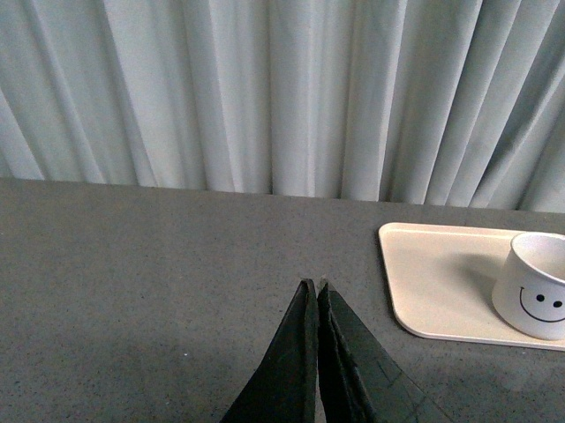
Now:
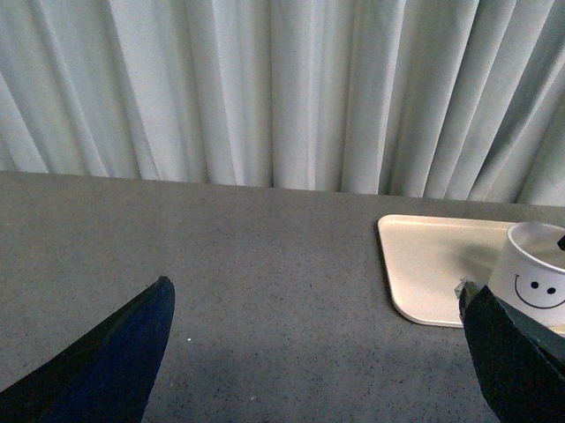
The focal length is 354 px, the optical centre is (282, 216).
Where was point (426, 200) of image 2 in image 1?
[428, 207]
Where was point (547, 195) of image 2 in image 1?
[550, 202]
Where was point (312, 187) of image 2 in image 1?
[312, 193]
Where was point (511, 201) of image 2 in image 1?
[513, 208]
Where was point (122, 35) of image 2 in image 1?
[118, 41]
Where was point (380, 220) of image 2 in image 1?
[381, 228]
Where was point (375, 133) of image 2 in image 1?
[376, 140]
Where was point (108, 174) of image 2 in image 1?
[104, 180]
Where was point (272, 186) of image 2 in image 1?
[271, 193]
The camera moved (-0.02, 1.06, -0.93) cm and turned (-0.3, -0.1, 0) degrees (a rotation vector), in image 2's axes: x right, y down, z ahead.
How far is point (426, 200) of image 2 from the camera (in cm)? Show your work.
Match in image 1: (428, 207)
Lens distortion: small
Without the rotation = (428, 207) rotated by (0.3, 0.1, 0) degrees = (429, 205)
Shift in y = 205 - 200 = 5 px, too small to triangulate
Estimated depth ≈ 67.8 cm
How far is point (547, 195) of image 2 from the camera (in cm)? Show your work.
Match in image 1: (550, 202)
Lens distortion: small
Without the rotation = (550, 202) rotated by (0.3, 0.1, 0) degrees = (551, 200)
Shift in y = 200 - 195 = 5 px, too small to triangulate
Estimated depth ≈ 65.4 cm
